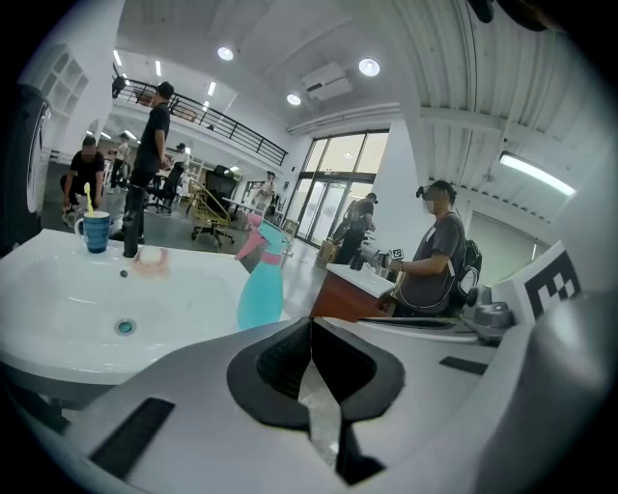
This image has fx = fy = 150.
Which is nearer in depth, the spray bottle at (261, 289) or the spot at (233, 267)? the spray bottle at (261, 289)
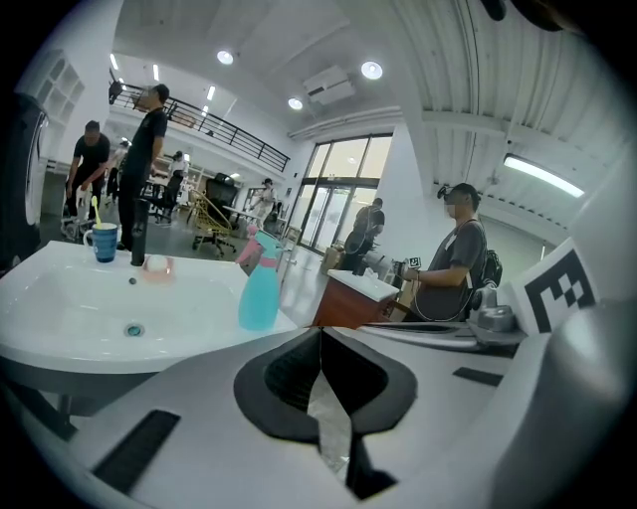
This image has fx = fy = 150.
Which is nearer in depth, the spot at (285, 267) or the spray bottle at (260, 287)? the spray bottle at (260, 287)
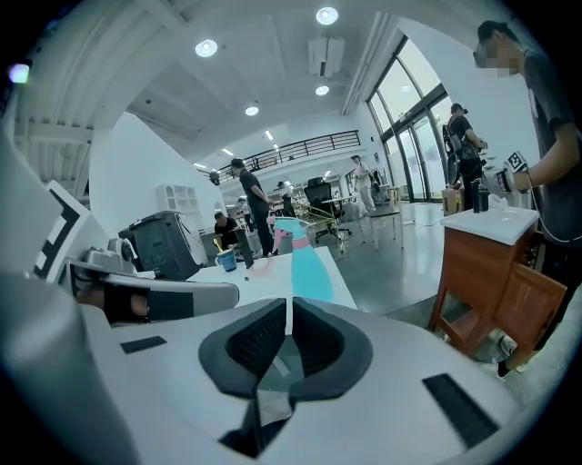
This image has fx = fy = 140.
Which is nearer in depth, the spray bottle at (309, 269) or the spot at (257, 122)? the spray bottle at (309, 269)
